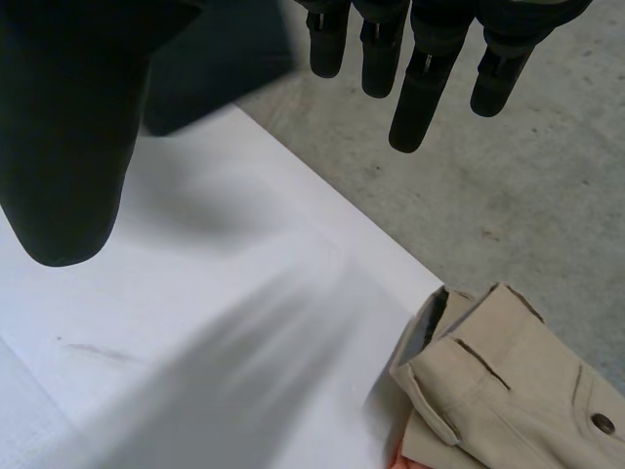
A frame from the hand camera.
**Question:** For this image, determine the depth of the grey floor at pixel (508,196).
**Answer:** 57.7cm.

**Question:** between the spot at (512,225) and the spot at (442,374) which is further from camera
**Answer:** The spot at (512,225).

**Question:** Is the spot at (531,206) less than 91cm away from where the picture was taken?
**Answer:** Yep.

**Question:** Could you work out the distance between the spot at (601,175) and the grey floor at pixel (508,196)?
**Answer:** 11.6cm.

**Question:** Taking 50cm as the threshold, is the spot at (475,315) beyond it from the camera?
**Answer:** Nope.

